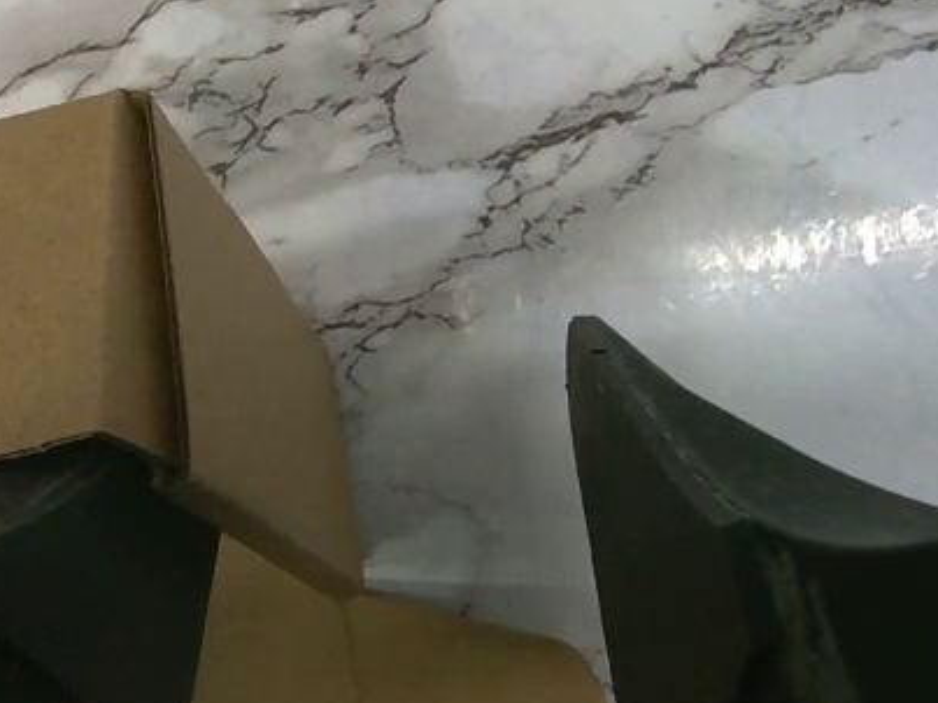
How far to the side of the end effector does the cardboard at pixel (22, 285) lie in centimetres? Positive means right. -3.9
